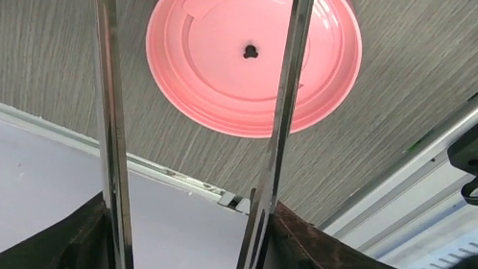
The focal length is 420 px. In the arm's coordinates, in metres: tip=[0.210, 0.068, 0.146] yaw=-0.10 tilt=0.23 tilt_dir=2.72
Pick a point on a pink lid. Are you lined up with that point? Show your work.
Pink lid: pixel (220, 15)
Spot straight below the gripper: (238, 18)
Error right in the image ≈ -0.011 m
Error up in the image ≈ 0.000 m
Image right, in the arm's axes = (cos(yaw), sin(yaw)) = (cos(-0.10), sin(-0.10)) = (0.995, -0.100)
Image up, in the arm's axes = (-sin(yaw), cos(yaw)) = (0.100, 0.995)
Move = error right · image right + error up · image up = -0.011 · (0.995, -0.100) + 0.000 · (0.100, 0.995) = (-0.011, 0.001) m
New position = tip + move = (0.210, 0.068) + (-0.011, 0.001) = (0.199, 0.069) m
Distance to move = √((-0.011)² + 0.001²) = 0.011 m
Lined up (within 0.02 m)? 0.011 < 0.02, so yes
